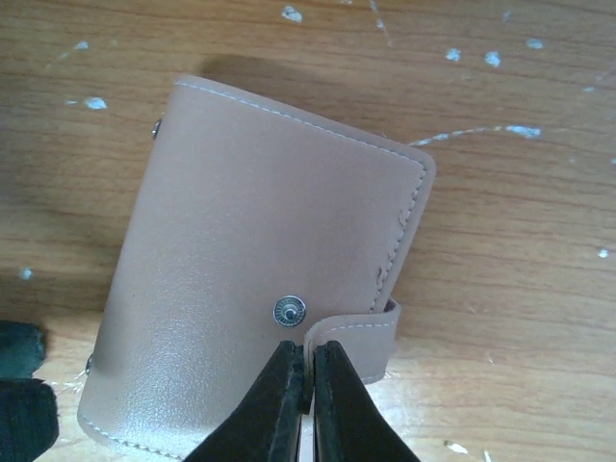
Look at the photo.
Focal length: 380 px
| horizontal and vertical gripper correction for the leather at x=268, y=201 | Left by 1 centimeter, then up by 3 centimeters. |
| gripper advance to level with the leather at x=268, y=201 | 2 centimeters. |
